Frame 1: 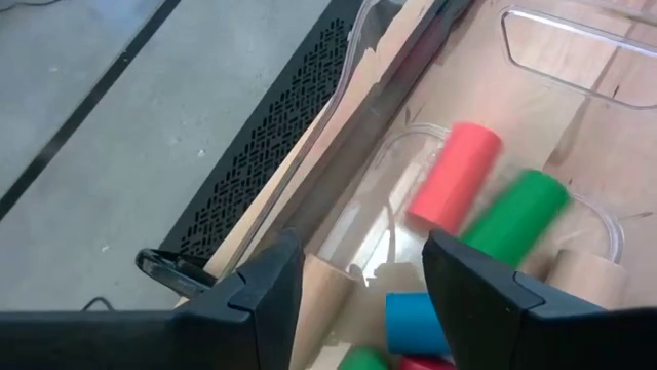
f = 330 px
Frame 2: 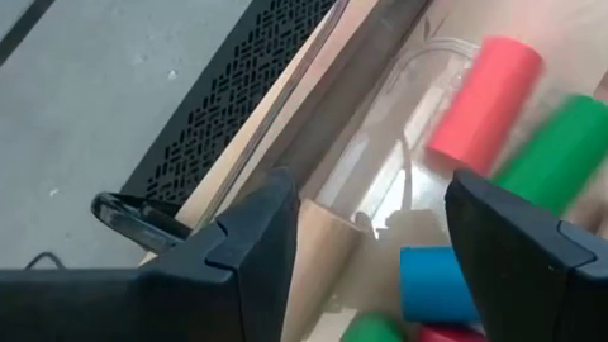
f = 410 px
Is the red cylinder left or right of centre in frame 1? right
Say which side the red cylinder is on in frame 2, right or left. right
